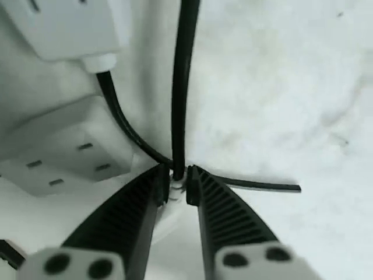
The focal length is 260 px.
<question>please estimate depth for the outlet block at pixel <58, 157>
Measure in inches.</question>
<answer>3.9 in</answer>
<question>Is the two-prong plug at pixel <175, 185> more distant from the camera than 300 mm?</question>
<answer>no</answer>
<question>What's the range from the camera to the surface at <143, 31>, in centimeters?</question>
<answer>9.0 cm</answer>
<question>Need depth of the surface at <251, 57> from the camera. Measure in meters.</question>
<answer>0.097 m</answer>
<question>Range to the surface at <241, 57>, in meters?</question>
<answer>0.097 m</answer>
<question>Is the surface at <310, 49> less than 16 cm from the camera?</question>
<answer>yes</answer>
